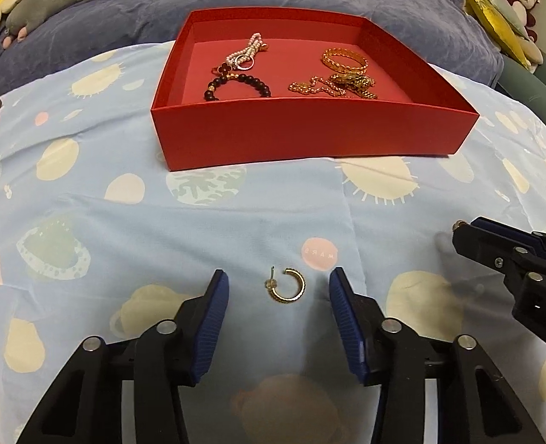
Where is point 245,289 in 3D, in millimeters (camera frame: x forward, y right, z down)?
(127, -13, 33)

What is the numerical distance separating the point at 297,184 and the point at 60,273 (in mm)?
157

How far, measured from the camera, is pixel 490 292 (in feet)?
0.428

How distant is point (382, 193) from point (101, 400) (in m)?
0.183

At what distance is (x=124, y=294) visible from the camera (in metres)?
0.117

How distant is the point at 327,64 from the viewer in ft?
0.843

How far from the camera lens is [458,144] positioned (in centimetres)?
18.2

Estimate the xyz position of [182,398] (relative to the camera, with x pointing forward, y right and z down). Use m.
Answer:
(0.095, -0.041, 0.080)

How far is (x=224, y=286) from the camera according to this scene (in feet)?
0.375

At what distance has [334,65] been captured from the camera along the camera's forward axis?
0.252 metres

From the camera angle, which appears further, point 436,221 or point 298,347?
point 436,221

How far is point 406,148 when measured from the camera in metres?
0.180

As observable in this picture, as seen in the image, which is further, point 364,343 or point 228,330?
point 228,330

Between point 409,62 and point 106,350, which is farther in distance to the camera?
point 409,62

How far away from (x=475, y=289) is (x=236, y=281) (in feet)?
0.495

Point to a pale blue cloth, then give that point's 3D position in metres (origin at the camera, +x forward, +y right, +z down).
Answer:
[237,232], at (0.143, -0.019, 0.006)

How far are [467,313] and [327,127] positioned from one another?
0.483 feet

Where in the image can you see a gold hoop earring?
(286, 286)

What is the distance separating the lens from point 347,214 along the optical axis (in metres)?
0.155
